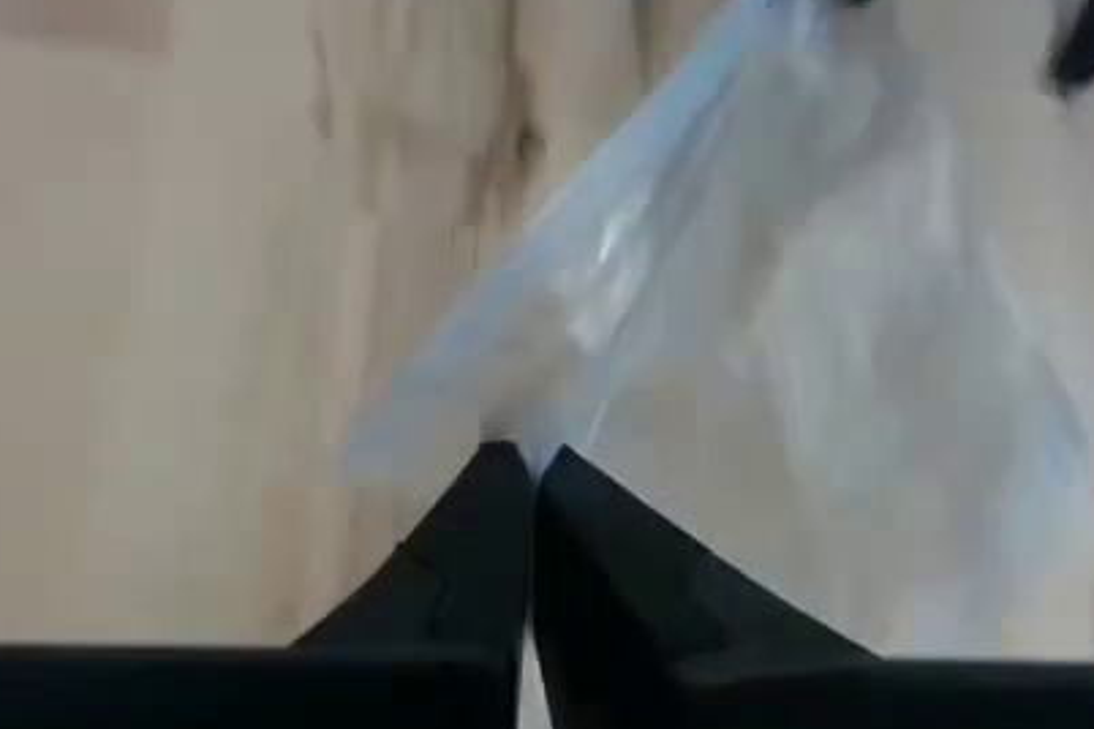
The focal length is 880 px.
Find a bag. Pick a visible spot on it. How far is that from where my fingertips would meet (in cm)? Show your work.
Where the fingertips would meet: at (525, 485), depth ≈ 11.0 cm
Bag: at (741, 325), depth ≈ 19.9 cm
Forward = object depth - fingertip depth = 19.9 - 11.0 = 8.9 cm
Right of the fingertips ≈ 5.7 cm
Down from the fingertips ≈ -2.1 cm
Straight-line distance = sqrt(forward^2 + right^2 + down^2) = sqrt(8.9^2 + 5.7^2 + (-2.1)^2) = 10.8 cm
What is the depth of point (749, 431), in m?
0.194
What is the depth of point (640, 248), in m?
0.200
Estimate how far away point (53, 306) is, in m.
0.184
